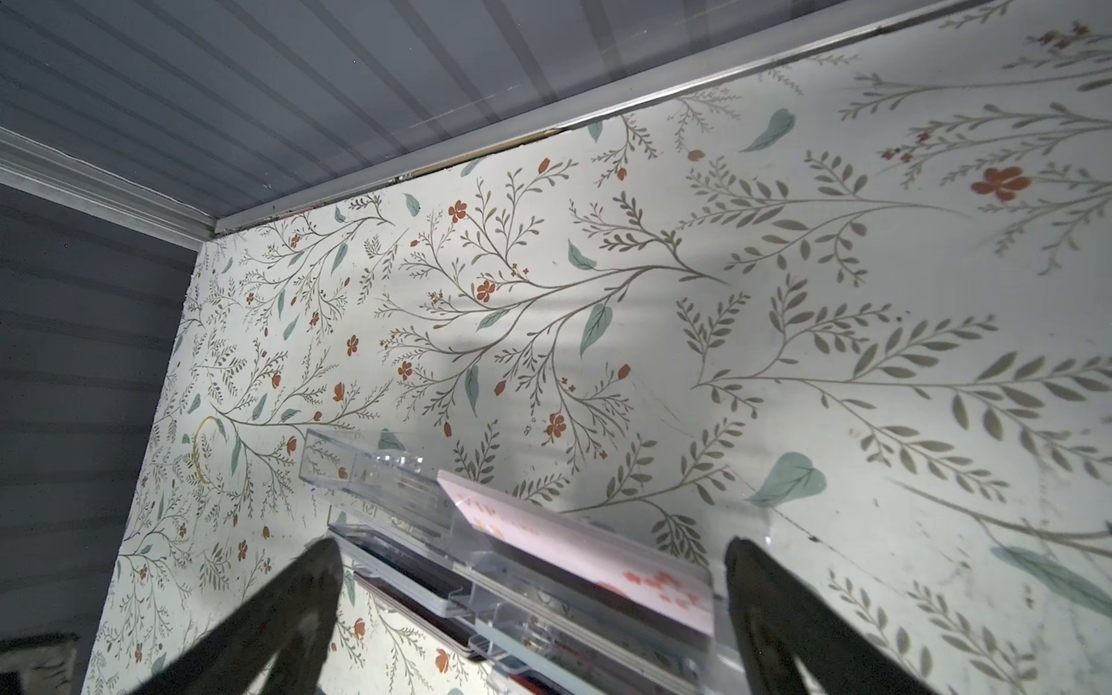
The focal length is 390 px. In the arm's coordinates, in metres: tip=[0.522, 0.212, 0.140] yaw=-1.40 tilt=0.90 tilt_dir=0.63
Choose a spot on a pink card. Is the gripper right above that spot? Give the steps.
Pink card: at (572, 548)
Going straight down, the gripper lands at: (566, 548)
Offset right in the image ≈ 0.001 m
Offset up in the image ≈ 0.001 m
Image right, in the arm's axes = (cos(yaw), sin(yaw)) = (cos(-1.40), sin(-1.40)) = (0.170, -0.985)
Image up, in the arm's axes = (-sin(yaw), cos(yaw)) = (0.985, 0.170)
Move = offset right × image right + offset up × image up = 0.001 × (0.170, -0.985) + 0.001 × (0.985, 0.170) = (0.001, -0.001) m
New position = tip + move = (0.522, 0.212) + (0.001, -0.001) = (0.523, 0.211) m
Length of the move = √(0.001² + (-0.001)²) = 0.001 m
Lined up (within 0.02 m)? 0.001 < 0.02, so yes
